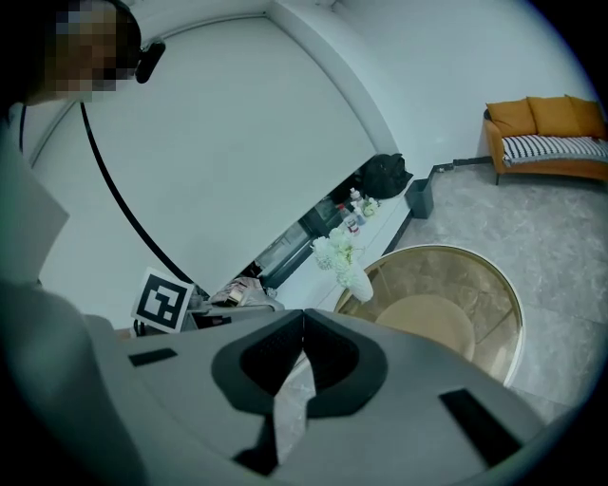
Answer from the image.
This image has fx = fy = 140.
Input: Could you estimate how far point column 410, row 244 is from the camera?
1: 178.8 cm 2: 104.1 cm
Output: 2
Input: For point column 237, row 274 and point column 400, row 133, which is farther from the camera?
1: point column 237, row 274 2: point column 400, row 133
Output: 2
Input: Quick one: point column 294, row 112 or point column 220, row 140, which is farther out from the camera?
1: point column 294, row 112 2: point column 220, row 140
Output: 1
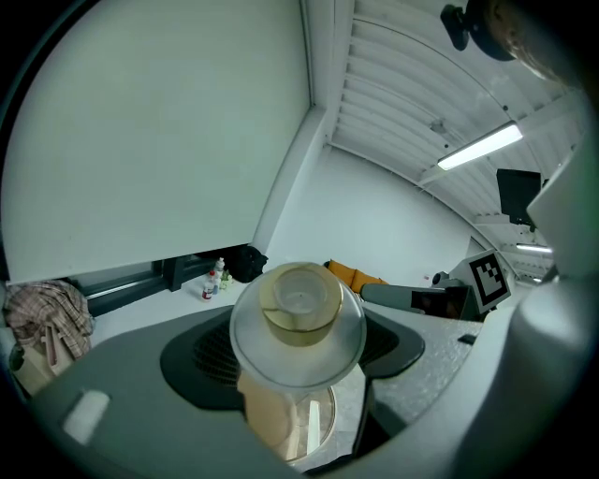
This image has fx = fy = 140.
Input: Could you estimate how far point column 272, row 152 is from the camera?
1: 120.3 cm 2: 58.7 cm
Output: 1
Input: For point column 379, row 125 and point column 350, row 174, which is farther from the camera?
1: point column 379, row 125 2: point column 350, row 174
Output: 2
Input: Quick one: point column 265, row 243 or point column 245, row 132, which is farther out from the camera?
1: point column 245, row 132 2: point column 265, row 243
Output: 2
